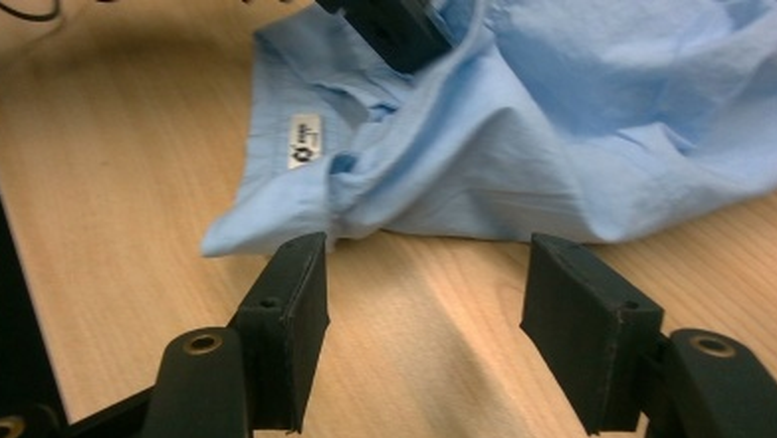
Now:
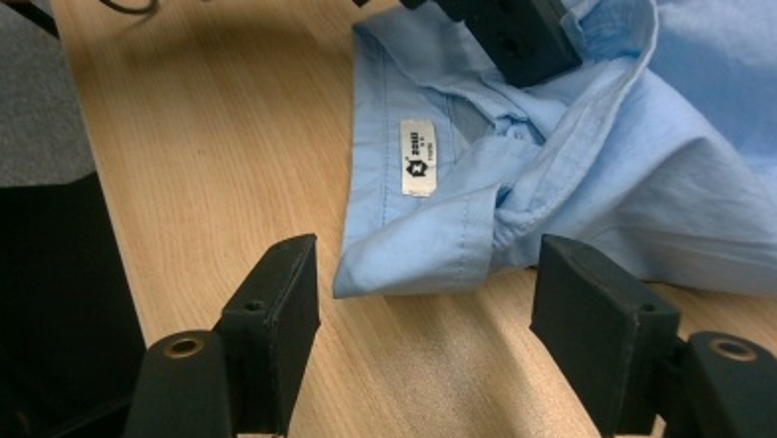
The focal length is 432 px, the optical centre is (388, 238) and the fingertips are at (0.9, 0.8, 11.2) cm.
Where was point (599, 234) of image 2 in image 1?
[452, 198]
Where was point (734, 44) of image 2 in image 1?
[561, 40]
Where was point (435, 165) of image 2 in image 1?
[319, 151]
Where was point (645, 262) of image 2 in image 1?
[495, 221]
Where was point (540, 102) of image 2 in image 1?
[411, 91]
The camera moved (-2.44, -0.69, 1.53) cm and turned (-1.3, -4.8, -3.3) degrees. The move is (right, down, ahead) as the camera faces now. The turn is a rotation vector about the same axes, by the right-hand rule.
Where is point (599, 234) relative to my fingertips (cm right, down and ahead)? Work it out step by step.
Match in image 1: (452, 198)
Lens distortion: small
Without the rotation = (452, 198) rotated by (1.3, 4.8, 3.3) degrees = (492, 192)
Shift in x = 492 - 599 = -107 px
Pixels from centre = 492 - 388 = 104 px
Depth = (focal length * move right - pixels from centre * move ahead) / shift = (432 * (-2.44) - 104 * 1.53) / (-107) = (-1054.08 - 159.12) / (-107) = -1213.2 / (-107) = 11.3 cm
Right of the camera = (x - centre x) * depth / focal length = (599 - 388) * 11.3 / 432 = 5.5 cm
Down from the camera = (y - centre y) * depth / focal length = (234 - 238) * 11.3 / 432 = -0.1 cm
From the fingertips = (right, down, depth) - fingertips = (5.5, -0.1, 11.3) - (0.9, 0.8, 11.2) = (4.6, -0.9, 0.1) cm
Between the fingers? maybe
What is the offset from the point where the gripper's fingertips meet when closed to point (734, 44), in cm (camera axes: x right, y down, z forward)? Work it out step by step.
Match in image 1: (561, 40)
Lens distortion: small
Without the rotation = (561, 40) rotated by (1.3, 4.8, 3.3) degrees = (619, 32)
Shift in x = 619 - 734 = -115 px
Pixels from centre = 619 - 388 = 231 px
Depth = (focal length * move right - pixels from centre * move ahead) / shift = (432 * (-2.44) - 231 * 1.53) / (-115) = (-1054.08 - 353.43) / (-115) = -1407.51 / (-115) = 12.2 cm
Right of the camera ≈ 9.9 cm
Down from the camera ≈ -5.6 cm
From the fingertips = (right, down, depth) - fingertips = (9.9, -5.6, 12.2) - (0.9, 0.8, 11.2) = (9.0, -6.4, 1.0) cm
Between the fingers? no
